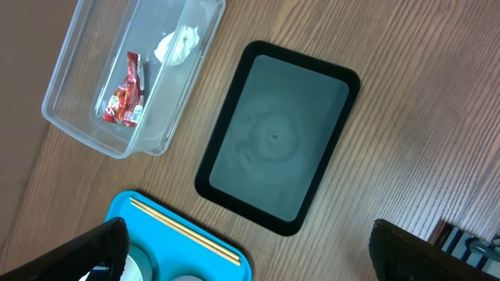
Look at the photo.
What translation of the gripper, in its own frame, lands the fingertips on the teal tray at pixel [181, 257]?
A: left 0.13 m, then up 0.33 m, then forward 0.26 m
B: left 0.13 m, then down 0.33 m, then forward 0.26 m
C: right 0.13 m, then down 0.33 m, then forward 0.26 m
D: right 0.13 m, then up 0.33 m, then forward 0.26 m
B
Does the end effector need a leftward or rightward shift to align with the wooden chopstick?
A: left
B: right
A
Robot, how far forward along the approach axis is the wooden chopstick from your fingertips?
A: 0.08 m
B: 0.15 m
C: 0.28 m
C
